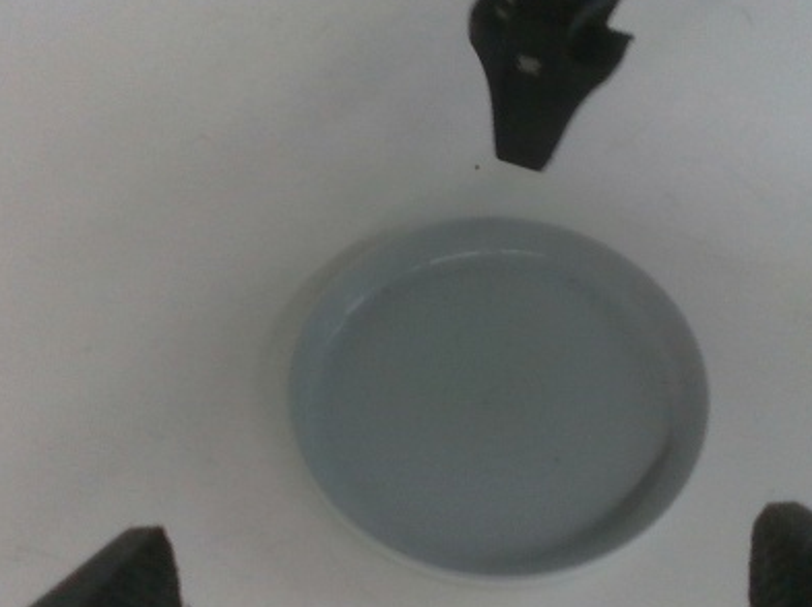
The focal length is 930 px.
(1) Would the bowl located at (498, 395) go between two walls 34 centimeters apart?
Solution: yes
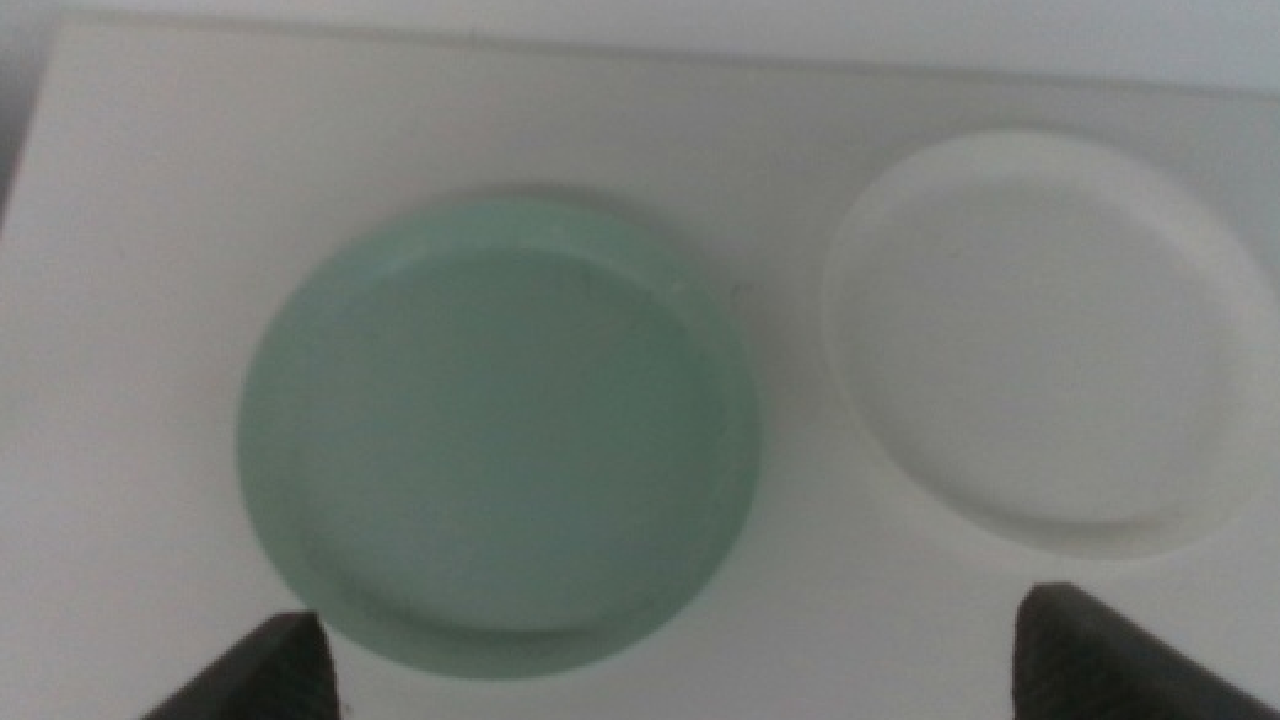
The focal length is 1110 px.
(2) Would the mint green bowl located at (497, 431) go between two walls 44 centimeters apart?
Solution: yes
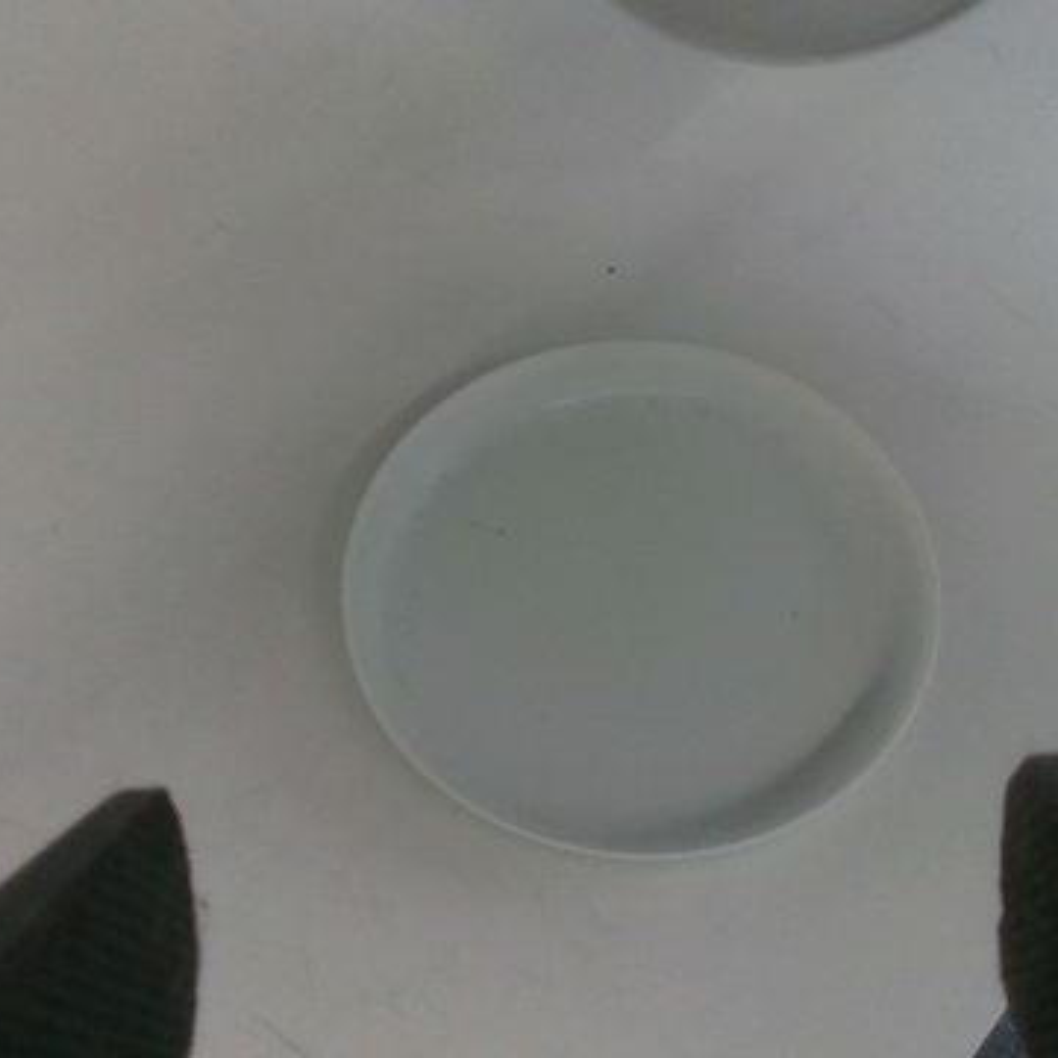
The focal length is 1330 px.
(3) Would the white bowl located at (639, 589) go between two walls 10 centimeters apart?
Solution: no
